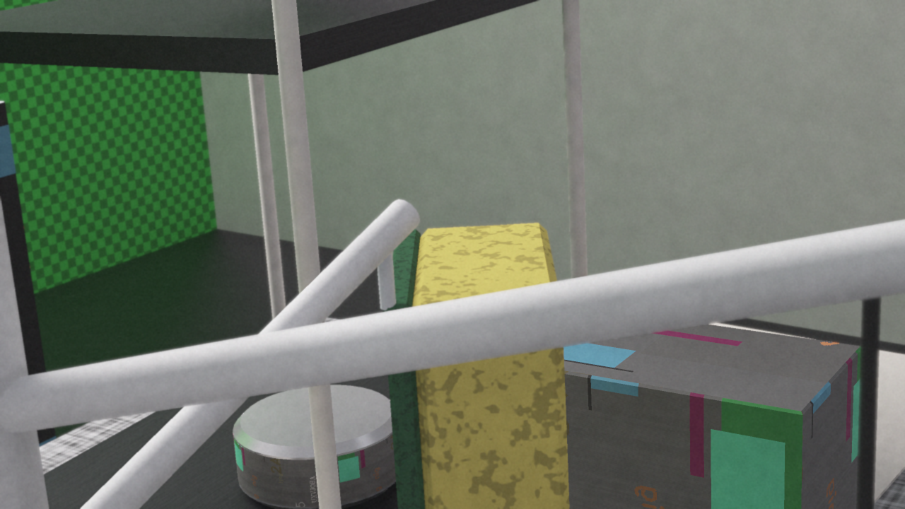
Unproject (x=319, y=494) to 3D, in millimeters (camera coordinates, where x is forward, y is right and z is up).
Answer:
(591, -55, -100)

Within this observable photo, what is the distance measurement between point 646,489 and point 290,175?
0.621 feet

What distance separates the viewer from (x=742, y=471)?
436 mm

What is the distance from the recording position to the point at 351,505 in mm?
688

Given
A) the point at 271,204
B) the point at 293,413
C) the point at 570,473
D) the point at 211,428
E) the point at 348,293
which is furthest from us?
the point at 271,204

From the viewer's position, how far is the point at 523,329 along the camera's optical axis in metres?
0.18

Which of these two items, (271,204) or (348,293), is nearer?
(348,293)

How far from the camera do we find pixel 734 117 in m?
3.20

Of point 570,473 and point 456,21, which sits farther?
point 456,21

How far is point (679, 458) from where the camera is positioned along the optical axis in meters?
0.45

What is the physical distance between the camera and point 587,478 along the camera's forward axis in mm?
468

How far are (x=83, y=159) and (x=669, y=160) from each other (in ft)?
5.36

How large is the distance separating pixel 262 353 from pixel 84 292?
12.255 ft

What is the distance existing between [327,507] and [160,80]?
363.1 cm

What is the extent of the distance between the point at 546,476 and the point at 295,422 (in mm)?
409

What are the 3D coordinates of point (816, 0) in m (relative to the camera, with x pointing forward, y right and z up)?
(3.013, 0.776, 0.542)

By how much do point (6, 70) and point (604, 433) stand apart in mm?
3460

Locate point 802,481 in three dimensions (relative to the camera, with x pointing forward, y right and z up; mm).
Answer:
(427, 106, -69)

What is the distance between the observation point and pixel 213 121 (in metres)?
4.22

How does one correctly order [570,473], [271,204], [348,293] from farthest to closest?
[271,204], [570,473], [348,293]

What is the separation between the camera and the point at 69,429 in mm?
2920

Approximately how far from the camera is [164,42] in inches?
22.38
